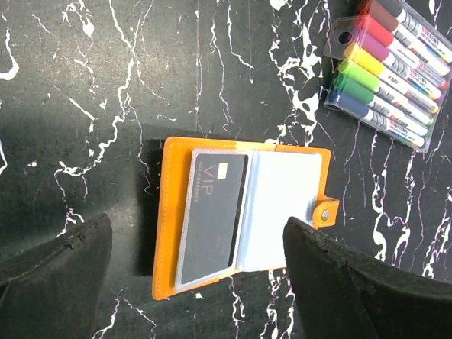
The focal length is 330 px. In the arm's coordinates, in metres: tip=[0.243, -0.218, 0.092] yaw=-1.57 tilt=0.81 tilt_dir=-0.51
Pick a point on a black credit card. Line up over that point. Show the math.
Black credit card: at (213, 211)
Going straight down, the gripper lands at: (143, 190)
Gap right in the picture ≈ 0.040 m
Gap up in the picture ≈ -0.013 m
Picture right, in the arm's axes = (cos(yaw), sin(yaw)) = (cos(-1.57), sin(-1.57)) = (0.001, -1.000)
Picture up, in the arm's axes = (-sin(yaw), cos(yaw)) = (1.000, 0.001)
Move = gap right × picture right + gap up × picture up = 0.040 × (0.001, -1.000) + (-0.013) × (1.000, 0.001) = (-0.013, -0.040) m
Target = tip + move = (0.243, -0.218) + (-0.013, -0.040) = (0.230, -0.258) m
Length of the move = √((-0.013)² + (-0.040)²) = 0.042 m
Lined up before moving (within 0.02 m)? 0.042 ≥ 0.02, so no
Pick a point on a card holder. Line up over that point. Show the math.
Card holder: at (285, 169)
Going straight down, the gripper lands at: (143, 190)
Gap right in the picture ≈ 0.108 m
Gap up in the picture ≈ 0.008 m
Picture right, in the arm's axes = (cos(yaw), sin(yaw)) = (cos(-1.57), sin(-1.57)) = (0.001, -1.000)
Picture up, in the arm's axes = (-sin(yaw), cos(yaw)) = (1.000, 0.001)
Move = gap right × picture right + gap up × picture up = 0.108 × (0.001, -1.000) + 0.008 × (1.000, 0.001) = (0.008, -0.108) m
Target = tip + move = (0.243, -0.218) + (0.008, -0.108) = (0.251, -0.326) m
Length of the move = √(0.008² + (-0.108)²) = 0.108 m
Lined up before moving (within 0.02 m)? 0.108 ≥ 0.02, so no
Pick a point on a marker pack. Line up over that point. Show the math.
Marker pack: at (397, 56)
Going straight down, the gripper lands at: (143, 190)
Gap right in the picture ≈ 0.221 m
Gap up in the picture ≈ 0.100 m
Picture right, in the arm's axes = (cos(yaw), sin(yaw)) = (cos(-1.57), sin(-1.57)) = (0.001, -1.000)
Picture up, in the arm's axes = (-sin(yaw), cos(yaw)) = (1.000, 0.001)
Move = gap right × picture right + gap up × picture up = 0.221 × (0.001, -1.000) + 0.100 × (1.000, 0.001) = (0.100, -0.221) m
Target = tip + move = (0.243, -0.218) + (0.100, -0.221) = (0.343, -0.439) m
Length of the move = √(0.100² + (-0.221)²) = 0.243 m
Lined up before moving (within 0.02 m)? 0.243 ≥ 0.02, so no
